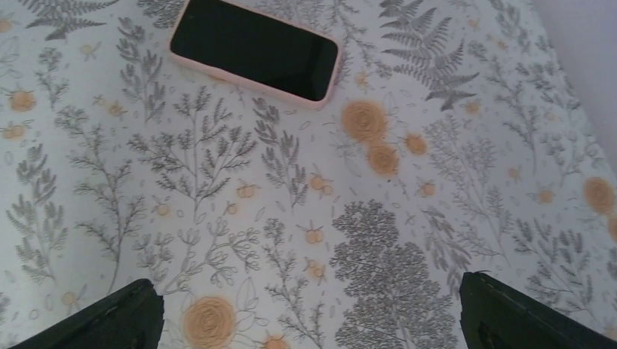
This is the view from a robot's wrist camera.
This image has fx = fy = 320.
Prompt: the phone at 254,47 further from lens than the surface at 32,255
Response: Yes

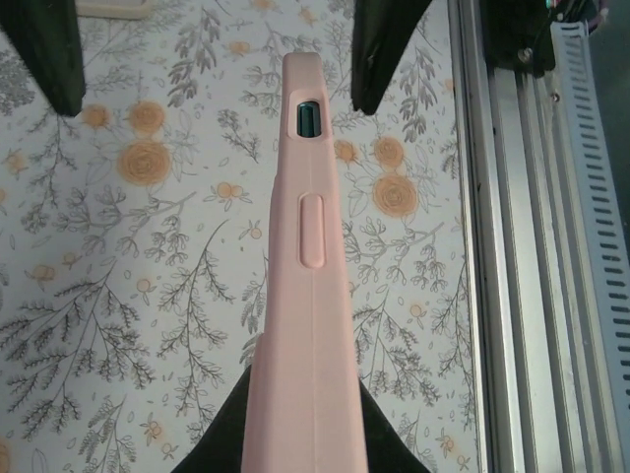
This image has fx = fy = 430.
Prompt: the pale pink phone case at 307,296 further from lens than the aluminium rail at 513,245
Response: No

